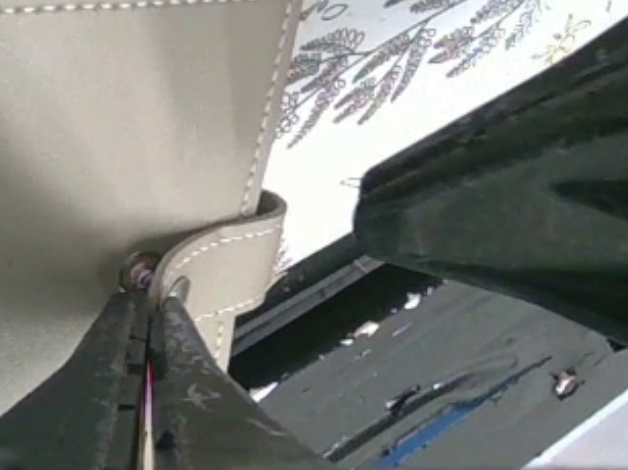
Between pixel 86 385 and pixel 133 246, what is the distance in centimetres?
5.1

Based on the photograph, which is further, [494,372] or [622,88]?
[494,372]

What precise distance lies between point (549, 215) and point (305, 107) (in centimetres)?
5.9

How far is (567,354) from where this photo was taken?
314 mm

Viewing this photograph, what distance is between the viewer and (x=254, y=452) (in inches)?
3.28

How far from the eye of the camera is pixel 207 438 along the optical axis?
0.086 meters

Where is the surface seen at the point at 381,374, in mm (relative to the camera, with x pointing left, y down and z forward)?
(-17, 39, 252)

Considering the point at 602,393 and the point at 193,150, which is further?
the point at 602,393

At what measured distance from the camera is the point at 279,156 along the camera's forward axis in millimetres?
182

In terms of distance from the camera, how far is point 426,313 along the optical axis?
25.0 centimetres

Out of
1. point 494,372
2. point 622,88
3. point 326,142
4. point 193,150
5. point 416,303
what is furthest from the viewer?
point 494,372

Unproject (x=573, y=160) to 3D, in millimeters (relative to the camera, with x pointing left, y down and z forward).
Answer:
(-36, -11, 131)

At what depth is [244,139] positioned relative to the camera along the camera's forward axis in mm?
152

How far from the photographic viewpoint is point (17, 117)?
0.120m

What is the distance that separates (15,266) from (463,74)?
116mm

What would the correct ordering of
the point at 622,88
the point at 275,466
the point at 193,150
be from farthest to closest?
1. the point at 193,150
2. the point at 622,88
3. the point at 275,466

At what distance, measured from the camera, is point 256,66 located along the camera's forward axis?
0.146m

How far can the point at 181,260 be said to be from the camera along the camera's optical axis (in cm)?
15.0

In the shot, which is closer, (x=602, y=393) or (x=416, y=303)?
(x=416, y=303)

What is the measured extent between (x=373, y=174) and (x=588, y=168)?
0.115 feet

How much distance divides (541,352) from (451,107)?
0.392ft

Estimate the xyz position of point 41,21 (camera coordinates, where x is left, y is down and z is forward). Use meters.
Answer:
(0.037, -0.029, 0.116)

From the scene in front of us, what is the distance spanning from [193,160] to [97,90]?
2.5 cm
